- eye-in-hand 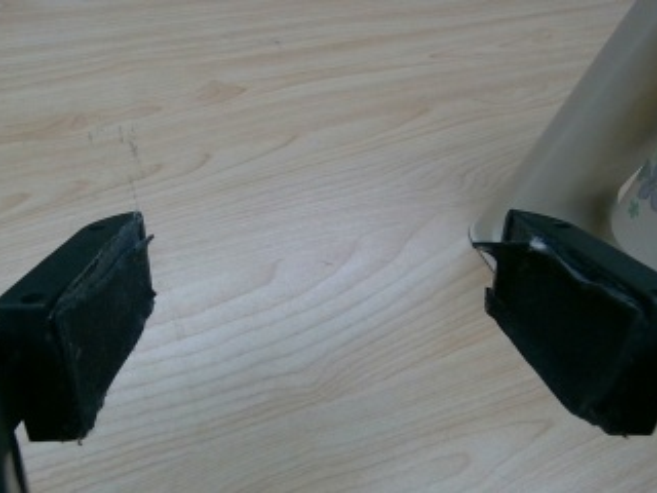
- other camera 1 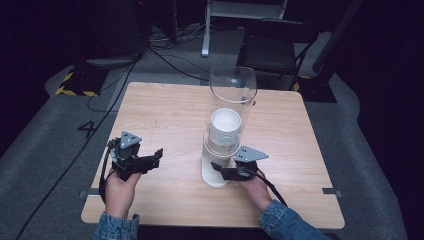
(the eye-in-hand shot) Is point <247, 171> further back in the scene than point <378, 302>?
Yes.

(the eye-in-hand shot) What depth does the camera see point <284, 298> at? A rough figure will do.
Approx. 25 centimeters.

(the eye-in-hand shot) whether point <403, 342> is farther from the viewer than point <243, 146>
No.

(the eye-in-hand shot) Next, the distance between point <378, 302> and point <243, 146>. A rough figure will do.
Approx. 15 centimeters.

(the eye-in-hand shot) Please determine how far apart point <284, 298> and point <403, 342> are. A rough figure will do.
Approx. 7 centimeters.

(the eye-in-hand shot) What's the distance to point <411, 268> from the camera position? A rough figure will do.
Approx. 28 centimeters.

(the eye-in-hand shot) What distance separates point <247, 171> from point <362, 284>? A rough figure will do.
Approx. 11 centimeters.

